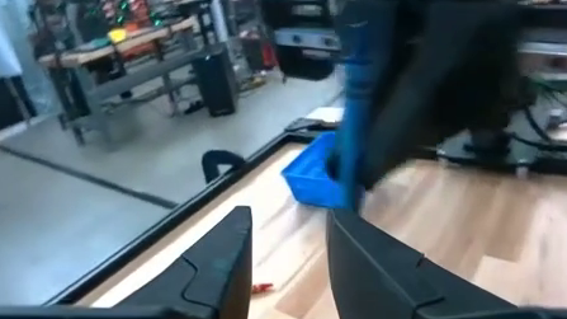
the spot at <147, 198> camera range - 2.6m
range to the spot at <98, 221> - 2.4m
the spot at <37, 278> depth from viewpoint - 2.0m
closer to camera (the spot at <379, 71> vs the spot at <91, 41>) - the spot at <379, 71>
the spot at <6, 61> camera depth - 3.8m
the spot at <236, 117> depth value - 3.7m
